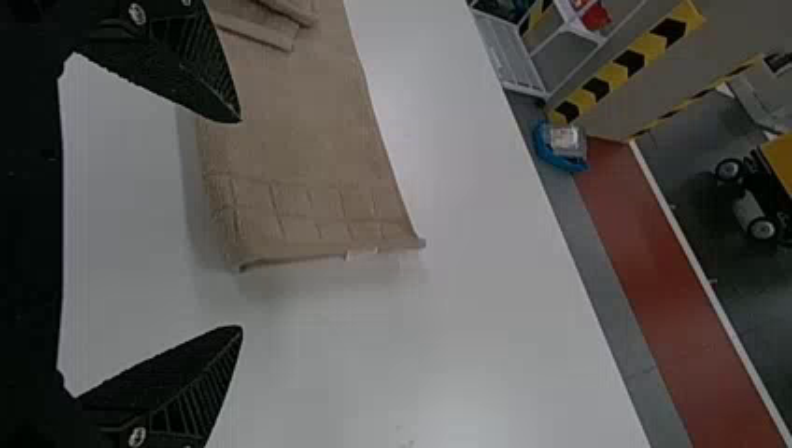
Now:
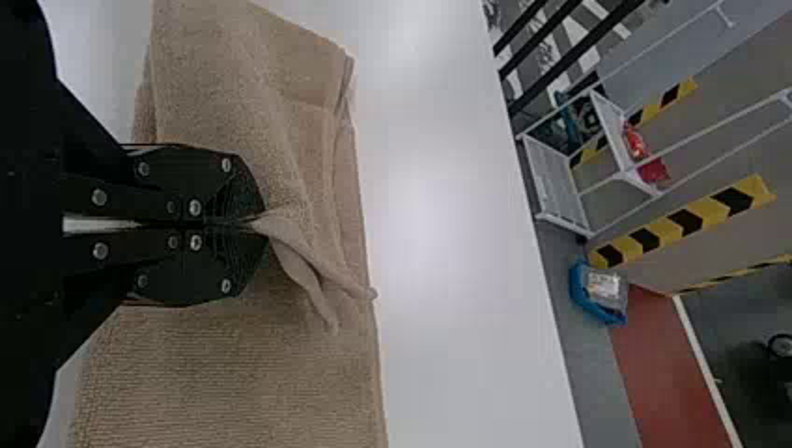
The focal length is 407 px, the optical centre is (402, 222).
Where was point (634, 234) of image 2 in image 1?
[586, 85]
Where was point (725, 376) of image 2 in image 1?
[679, 202]
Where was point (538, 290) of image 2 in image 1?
[489, 75]
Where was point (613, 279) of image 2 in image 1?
[572, 130]
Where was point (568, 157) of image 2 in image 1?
[517, 25]
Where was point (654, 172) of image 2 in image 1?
[596, 17]
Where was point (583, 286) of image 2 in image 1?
[547, 143]
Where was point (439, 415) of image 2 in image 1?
[429, 142]
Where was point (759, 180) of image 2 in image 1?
[690, 4]
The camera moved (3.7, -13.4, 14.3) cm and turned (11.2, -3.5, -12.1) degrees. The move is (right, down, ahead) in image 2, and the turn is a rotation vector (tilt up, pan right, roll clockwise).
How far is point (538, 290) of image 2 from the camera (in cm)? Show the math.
In image 1: (489, 75)
Lens distortion: small
Corrected for the turn = (489, 75) rotated by (-11.2, 3.5, 12.1) degrees = (531, 181)
Parallax in y = 181 - 290 = -109 px
Pixels from centre = 181 - 222 = -41 px
Depth = (focal length * move down - pixels from centre * move ahead) / parallax = (407 * (-13.4) - (-41) * 14.3) / (-109) = (-5453.8 - (-586.3)) / (-109) = -4867.5 / (-109) = 44.7 cm
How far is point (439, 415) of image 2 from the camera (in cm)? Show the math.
In image 1: (429, 142)
Lens distortion: small
Corrected for the turn = (429, 142) rotated by (-11.2, 3.5, 12.1) degrees = (461, 232)
Parallax in y = 232 - 415 = -183 px
Pixels from centre = 232 - 222 = 10 px
Depth = (focal length * move down - pixels from centre * move ahead) / parallax = (407 * (-13.4) - 10 * 14.3) / (-183) = (-5453.8 - 143) / (-183) = -5596.8 / (-183) = 30.6 cm
